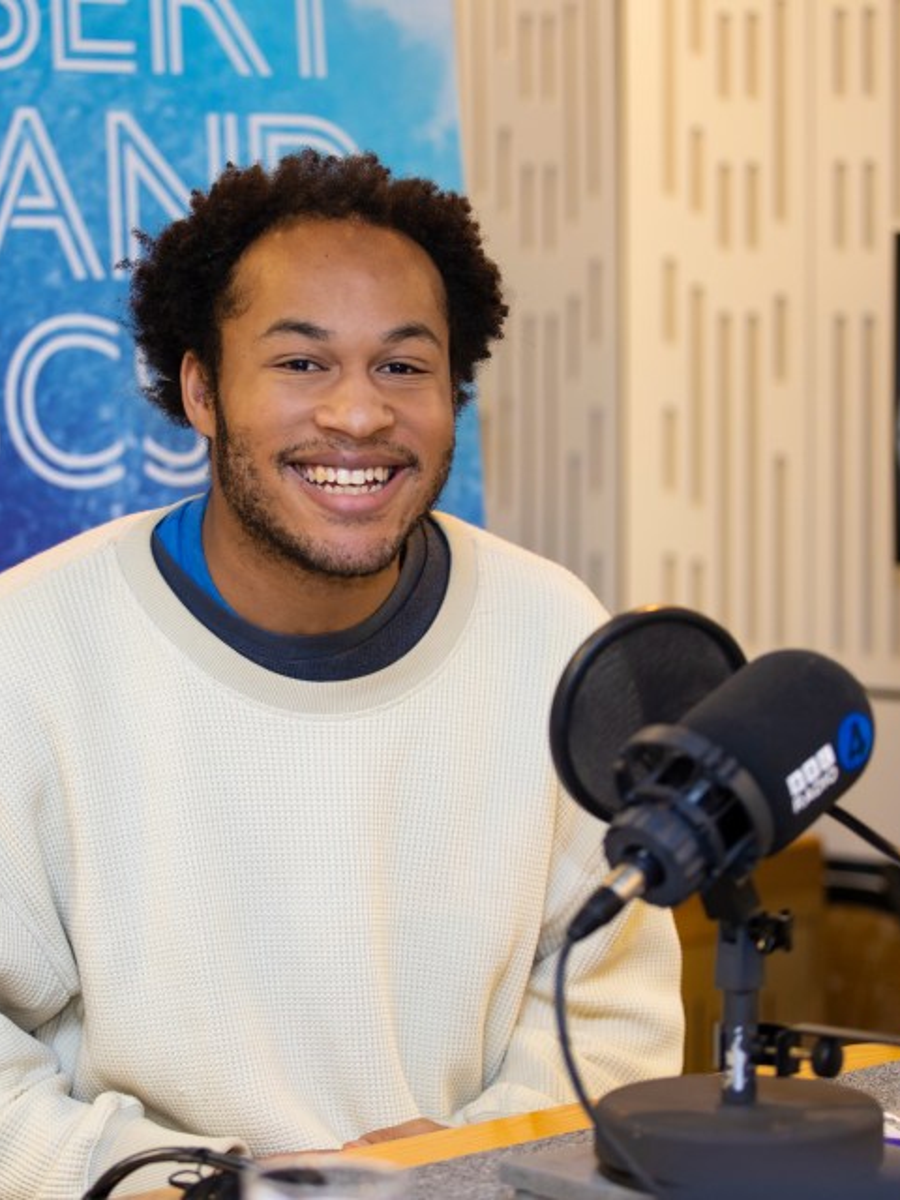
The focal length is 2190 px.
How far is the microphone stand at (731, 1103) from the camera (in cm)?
125.7
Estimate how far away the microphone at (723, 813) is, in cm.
119.8
